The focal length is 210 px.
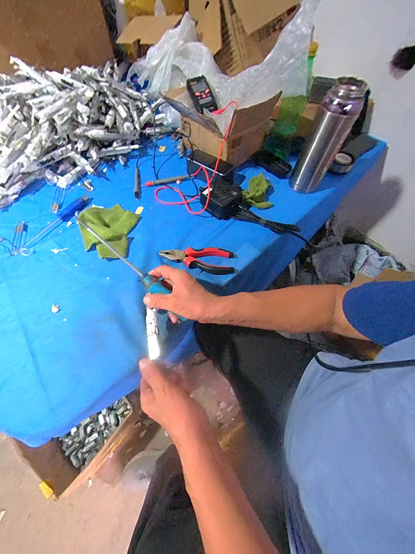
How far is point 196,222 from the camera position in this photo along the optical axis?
508mm

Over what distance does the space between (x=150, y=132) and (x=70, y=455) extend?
3.719ft

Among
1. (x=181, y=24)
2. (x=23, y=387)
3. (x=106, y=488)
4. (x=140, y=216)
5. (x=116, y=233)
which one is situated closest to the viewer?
(x=23, y=387)

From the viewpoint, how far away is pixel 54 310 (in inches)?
15.59

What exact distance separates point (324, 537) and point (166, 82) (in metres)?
1.06

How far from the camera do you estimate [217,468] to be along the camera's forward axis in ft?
0.80

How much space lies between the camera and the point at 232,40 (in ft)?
1.89

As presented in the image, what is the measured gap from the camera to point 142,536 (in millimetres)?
387

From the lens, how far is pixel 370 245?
0.92m

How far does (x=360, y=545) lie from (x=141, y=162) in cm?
81.3

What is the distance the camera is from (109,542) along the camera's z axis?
689 mm

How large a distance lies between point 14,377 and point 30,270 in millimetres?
212

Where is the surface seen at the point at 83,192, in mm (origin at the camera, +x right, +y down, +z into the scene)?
(-330, -223, 549)

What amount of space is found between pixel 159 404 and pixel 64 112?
713 millimetres

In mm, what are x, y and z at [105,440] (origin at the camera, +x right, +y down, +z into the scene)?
(-387, 617, 778)

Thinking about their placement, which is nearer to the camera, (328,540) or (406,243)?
(328,540)

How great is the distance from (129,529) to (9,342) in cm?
81.1

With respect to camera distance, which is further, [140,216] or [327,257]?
[327,257]

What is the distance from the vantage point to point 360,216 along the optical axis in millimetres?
862

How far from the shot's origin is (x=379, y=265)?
0.91 meters

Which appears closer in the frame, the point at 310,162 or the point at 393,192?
the point at 310,162

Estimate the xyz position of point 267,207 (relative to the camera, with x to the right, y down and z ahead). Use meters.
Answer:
(0.155, -0.179, 0.529)

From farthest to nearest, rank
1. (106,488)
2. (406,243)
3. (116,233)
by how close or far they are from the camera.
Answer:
(406,243)
(106,488)
(116,233)
